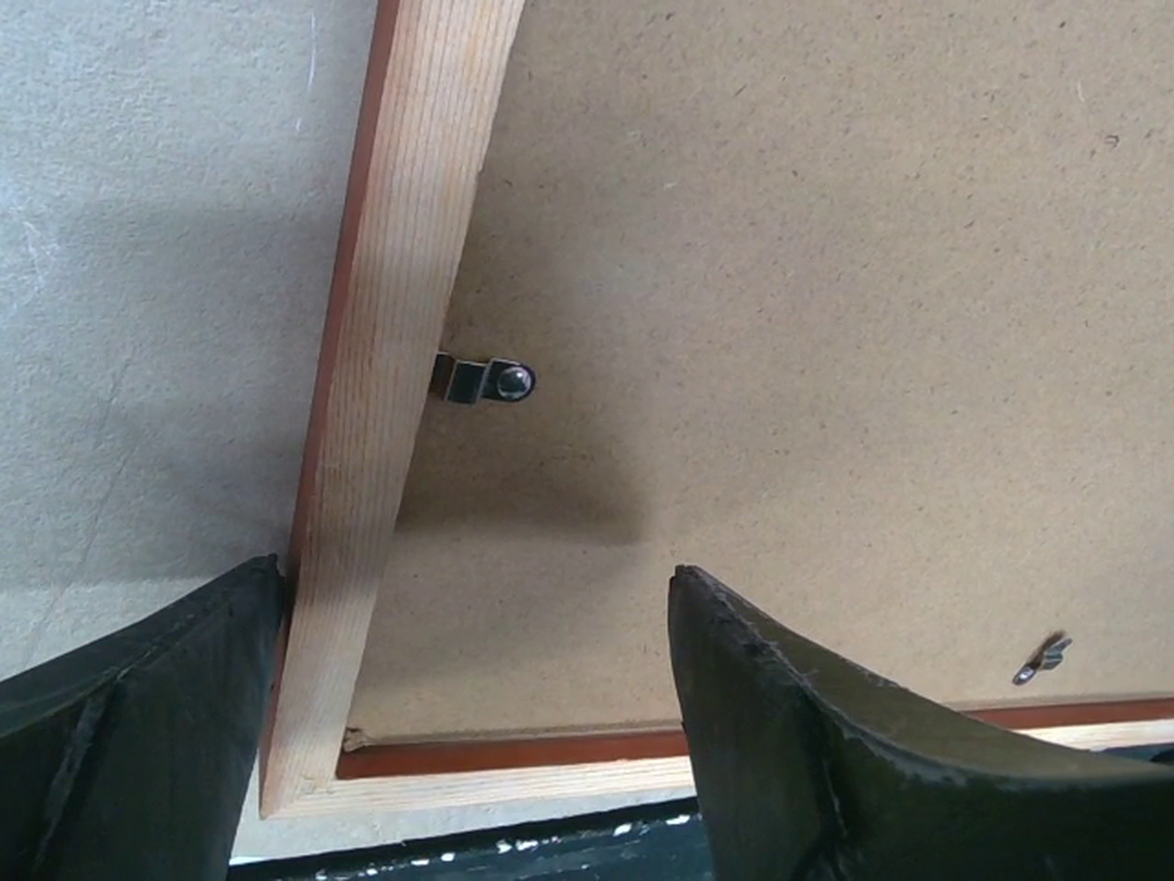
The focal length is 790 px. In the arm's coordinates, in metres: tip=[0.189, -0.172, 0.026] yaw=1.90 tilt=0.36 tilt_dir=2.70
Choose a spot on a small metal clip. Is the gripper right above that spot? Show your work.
Small metal clip: pixel (1048, 656)
Going straight down, the gripper lands at: (462, 535)
Offset right in the image ≈ 0.188 m
Offset up in the image ≈ -0.088 m
Image right, in the arm's axes = (cos(yaw), sin(yaw)) = (cos(1.90), sin(1.90)) = (-0.323, 0.946)
Image up, in the arm's axes = (-sin(yaw), cos(yaw)) = (-0.946, -0.323)
Move = offset right · image right + offset up · image up = 0.188 · (-0.323, 0.946) + (-0.088) · (-0.946, -0.323) = (0.023, 0.206) m
Target = tip + move = (0.189, -0.172) + (0.023, 0.206) = (0.212, 0.034) m
Length of the move = √(0.023² + 0.206²) = 0.207 m
Lined up (within 0.02 m)? 0.207 ≥ 0.02, so no
